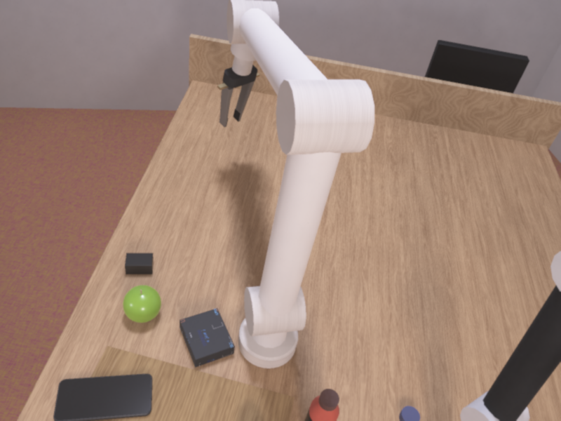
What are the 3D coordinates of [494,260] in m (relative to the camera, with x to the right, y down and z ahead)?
(0.508, 0.119, 1.220)

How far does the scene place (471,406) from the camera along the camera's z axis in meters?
0.709

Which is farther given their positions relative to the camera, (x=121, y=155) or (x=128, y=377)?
(x=121, y=155)

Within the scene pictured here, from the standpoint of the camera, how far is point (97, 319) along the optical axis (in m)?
0.970

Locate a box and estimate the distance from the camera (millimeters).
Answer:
[206,337], 942 millimeters

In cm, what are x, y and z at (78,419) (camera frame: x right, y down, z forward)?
(-32.4, 33.5, 82.6)

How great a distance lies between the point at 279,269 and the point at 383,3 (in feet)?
8.072

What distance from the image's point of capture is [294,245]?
2.368ft

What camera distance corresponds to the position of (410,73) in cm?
317.6

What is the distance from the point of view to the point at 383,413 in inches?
35.83

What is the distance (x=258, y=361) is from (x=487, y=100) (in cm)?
107.8

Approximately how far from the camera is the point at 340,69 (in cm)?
153.0

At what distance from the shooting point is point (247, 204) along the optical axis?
1.247 metres

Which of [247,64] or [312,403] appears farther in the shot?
[247,64]

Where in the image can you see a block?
(139, 264)

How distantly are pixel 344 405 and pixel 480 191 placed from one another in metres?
0.764

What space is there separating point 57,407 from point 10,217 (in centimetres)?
174.3

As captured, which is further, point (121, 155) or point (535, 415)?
point (121, 155)

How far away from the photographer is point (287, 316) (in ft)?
2.849
